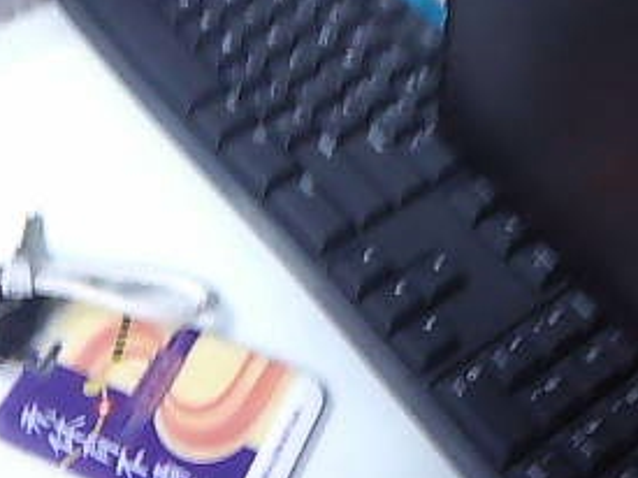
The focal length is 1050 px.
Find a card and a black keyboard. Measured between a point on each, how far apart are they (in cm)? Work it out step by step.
Card: at (182, 421), depth ≈ 38.7 cm
Black keyboard: at (279, 45), depth ≈ 47.8 cm
Difference in the image plane ≈ 14.9 cm
Depth difference = 47.8 − 38.7 = 9.1 cm
Total distance = √(difference in the image plane² + depth difference²) = √(14.9² + 9.1²) = 17.5 cm
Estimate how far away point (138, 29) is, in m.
0.492
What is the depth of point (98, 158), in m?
0.475
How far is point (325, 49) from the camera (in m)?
0.475
